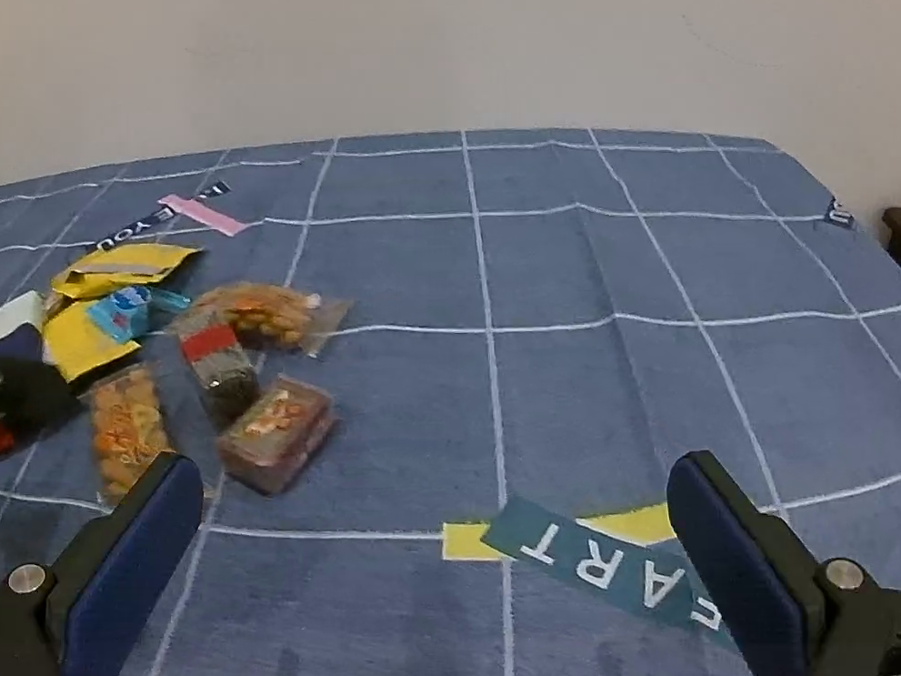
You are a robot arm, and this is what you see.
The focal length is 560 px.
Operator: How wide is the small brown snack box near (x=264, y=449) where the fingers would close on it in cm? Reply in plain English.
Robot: The physical width of the small brown snack box near (x=264, y=449) comes out to 3.4 centimetres.
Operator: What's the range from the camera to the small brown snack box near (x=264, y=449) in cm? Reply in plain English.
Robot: Looking through the camera, the small brown snack box near (x=264, y=449) is about 22.2 centimetres away.
